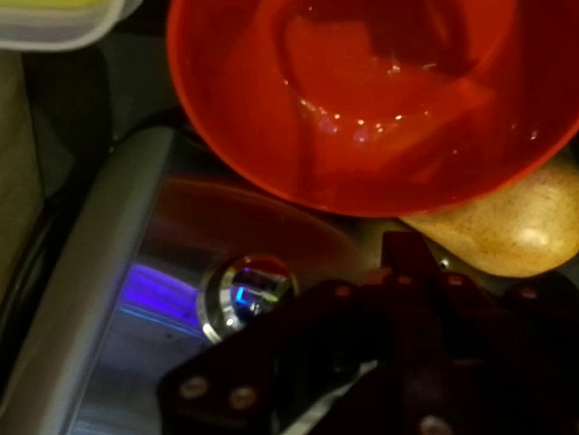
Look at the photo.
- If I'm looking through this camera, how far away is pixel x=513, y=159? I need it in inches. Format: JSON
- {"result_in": 6.1}
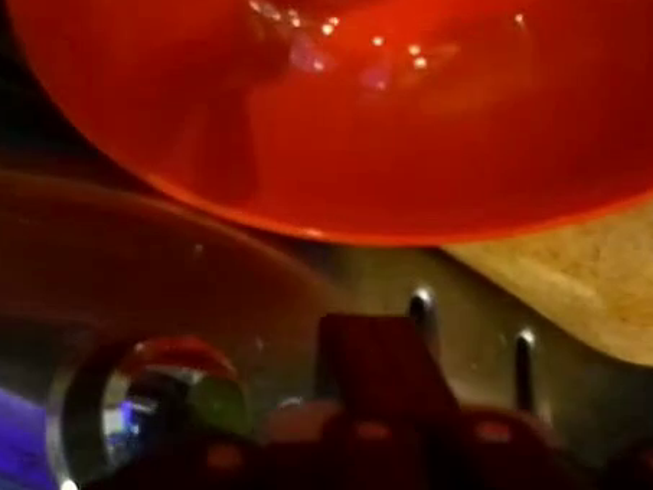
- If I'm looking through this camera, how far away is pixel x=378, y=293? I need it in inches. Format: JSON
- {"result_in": 9.3}
